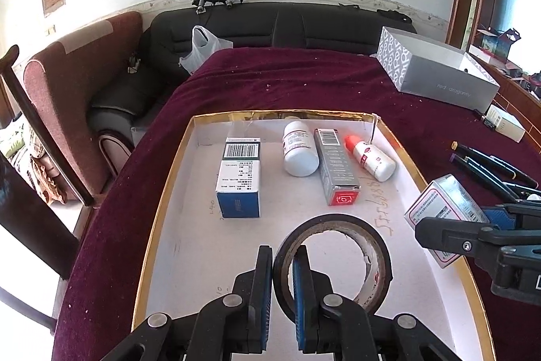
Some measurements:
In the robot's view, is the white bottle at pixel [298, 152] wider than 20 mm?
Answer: Yep.
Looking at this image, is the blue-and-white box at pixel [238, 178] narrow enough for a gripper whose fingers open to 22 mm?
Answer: Nope.
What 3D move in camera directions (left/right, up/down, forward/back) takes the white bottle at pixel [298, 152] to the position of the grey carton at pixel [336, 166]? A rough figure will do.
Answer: 35 mm right, 13 mm down, 4 mm back.
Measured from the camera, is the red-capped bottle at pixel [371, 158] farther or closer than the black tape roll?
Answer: Farther.
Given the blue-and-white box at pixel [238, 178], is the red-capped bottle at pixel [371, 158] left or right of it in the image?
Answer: Right.
